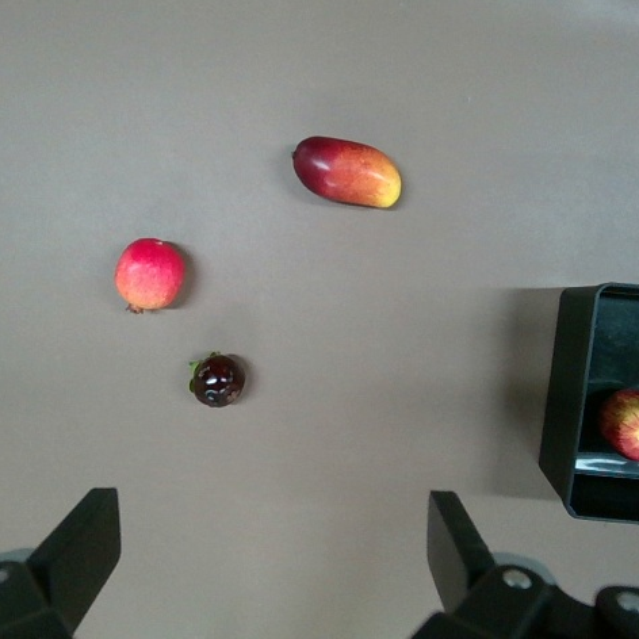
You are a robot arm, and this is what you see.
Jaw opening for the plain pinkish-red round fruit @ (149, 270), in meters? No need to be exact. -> 0.07
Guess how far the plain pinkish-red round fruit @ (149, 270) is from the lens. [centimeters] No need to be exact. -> 56
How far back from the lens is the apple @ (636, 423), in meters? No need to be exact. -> 0.55
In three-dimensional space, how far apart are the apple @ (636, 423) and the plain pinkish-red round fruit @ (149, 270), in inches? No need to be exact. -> 21
